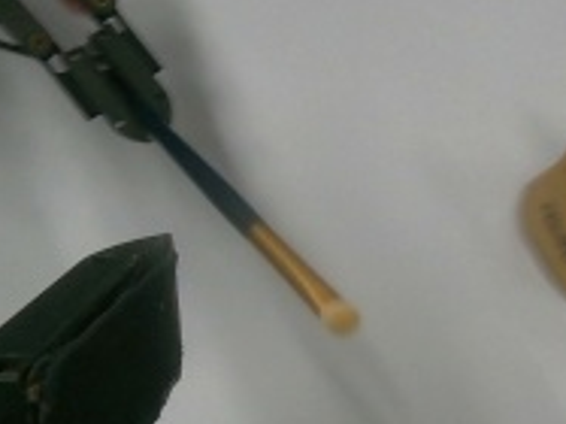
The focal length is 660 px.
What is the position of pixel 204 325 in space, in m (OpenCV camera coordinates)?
(-0.035, 0.052, 0.308)

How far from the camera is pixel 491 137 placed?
382mm

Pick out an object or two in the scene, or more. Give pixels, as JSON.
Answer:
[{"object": "pen", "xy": [240, 222]}]

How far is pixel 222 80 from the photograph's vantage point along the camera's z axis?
15.33 inches

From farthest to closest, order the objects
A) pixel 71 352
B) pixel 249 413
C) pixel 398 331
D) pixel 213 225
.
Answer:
pixel 213 225
pixel 398 331
pixel 249 413
pixel 71 352

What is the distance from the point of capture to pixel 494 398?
29.5cm

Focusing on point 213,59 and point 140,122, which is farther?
point 213,59

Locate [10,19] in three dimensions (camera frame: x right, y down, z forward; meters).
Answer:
(-0.085, -0.061, 0.226)

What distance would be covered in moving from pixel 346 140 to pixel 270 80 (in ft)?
0.194

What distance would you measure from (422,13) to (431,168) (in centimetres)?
12.9

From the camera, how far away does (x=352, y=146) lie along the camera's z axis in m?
0.370

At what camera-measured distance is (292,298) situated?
1.041 ft

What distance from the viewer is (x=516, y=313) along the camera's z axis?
0.320m

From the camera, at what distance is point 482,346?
12.18 inches

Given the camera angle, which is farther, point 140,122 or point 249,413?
point 249,413

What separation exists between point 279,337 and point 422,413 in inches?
2.91

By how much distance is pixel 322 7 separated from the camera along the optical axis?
430 millimetres
